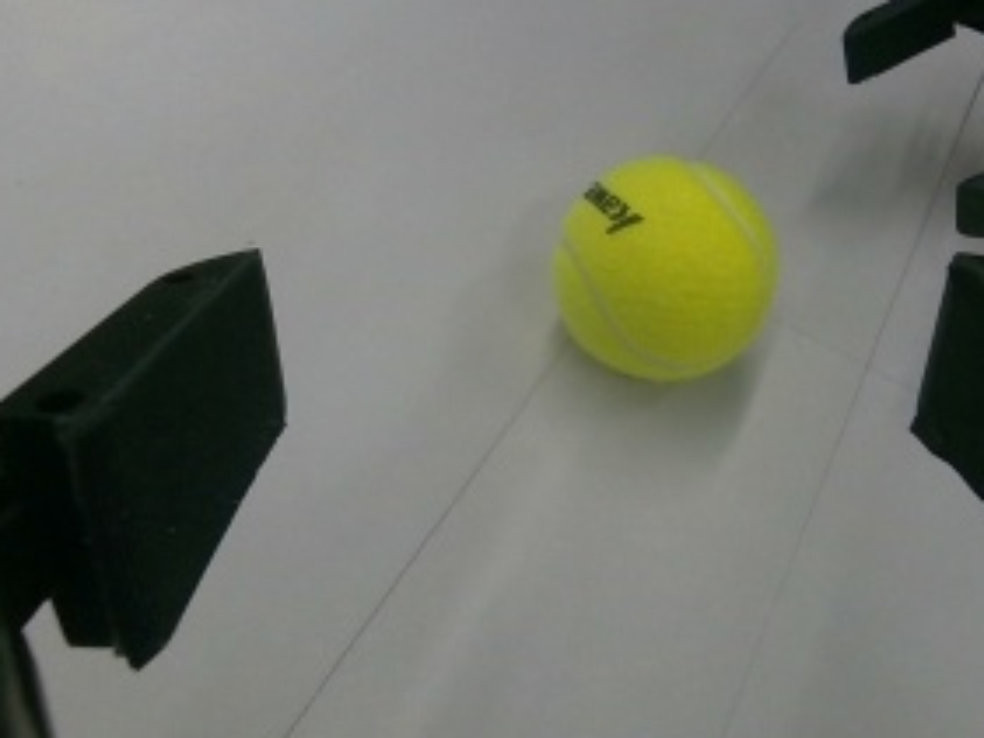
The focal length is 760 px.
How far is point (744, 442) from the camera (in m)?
0.242
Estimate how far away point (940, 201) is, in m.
0.325
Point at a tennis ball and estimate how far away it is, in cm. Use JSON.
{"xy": [670, 271], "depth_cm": 20.1}
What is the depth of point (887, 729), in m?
0.198
